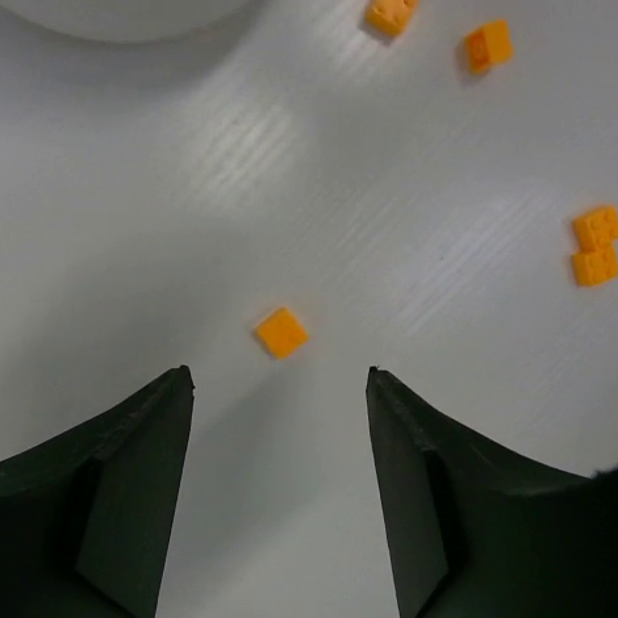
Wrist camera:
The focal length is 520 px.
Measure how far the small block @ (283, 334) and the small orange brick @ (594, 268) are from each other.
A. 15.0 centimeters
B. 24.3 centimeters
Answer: A. 15.0 centimeters
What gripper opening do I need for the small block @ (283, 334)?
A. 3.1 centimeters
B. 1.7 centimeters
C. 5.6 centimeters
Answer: B. 1.7 centimeters
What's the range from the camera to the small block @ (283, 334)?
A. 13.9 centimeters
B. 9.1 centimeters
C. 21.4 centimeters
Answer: C. 21.4 centimeters
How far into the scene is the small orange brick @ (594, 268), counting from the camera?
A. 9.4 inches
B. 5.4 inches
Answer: A. 9.4 inches
